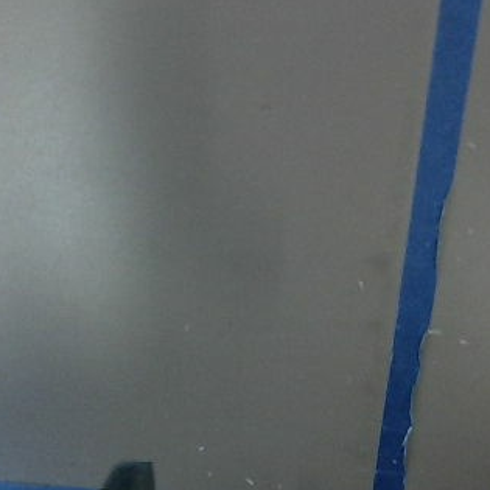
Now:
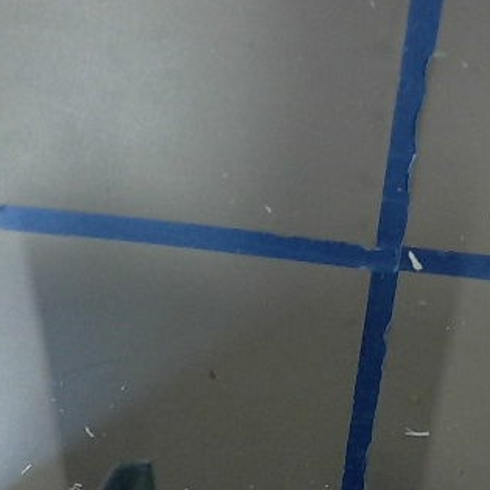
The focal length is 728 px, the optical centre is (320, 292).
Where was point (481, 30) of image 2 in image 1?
[479, 308]
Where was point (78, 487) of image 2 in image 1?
out of view
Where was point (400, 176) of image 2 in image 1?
[395, 449]
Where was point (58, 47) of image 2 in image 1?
[17, 324]
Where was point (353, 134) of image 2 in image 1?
[343, 408]
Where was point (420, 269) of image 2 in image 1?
out of view
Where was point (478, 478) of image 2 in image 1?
out of view
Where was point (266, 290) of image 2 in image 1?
out of view
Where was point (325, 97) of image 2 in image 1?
[311, 372]
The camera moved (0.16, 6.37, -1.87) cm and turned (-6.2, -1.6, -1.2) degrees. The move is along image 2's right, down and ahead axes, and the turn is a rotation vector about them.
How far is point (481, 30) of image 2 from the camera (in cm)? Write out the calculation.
In image 1: (479, 308)
Lens distortion: small
With the camera's turn undone = (479, 308) rotated by (6.2, 1.6, 1.2) degrees = (501, 232)
Parallax in y = 232 − 30 = 202 px
Pixels from centre = 232 − 292 = -60 px
Depth = (focal length × move down − pixels from centre × move ahead) / parallax = (728 × 6.37 − (-60) × (-1.87)) / 202 = (4637.36 − 112.2) / 202 = 4525.16 / 202 = 22.4 cm
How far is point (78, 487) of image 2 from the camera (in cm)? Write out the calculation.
In image 1: out of view, so can't triangulate
Depth ≈ 32.6 cm
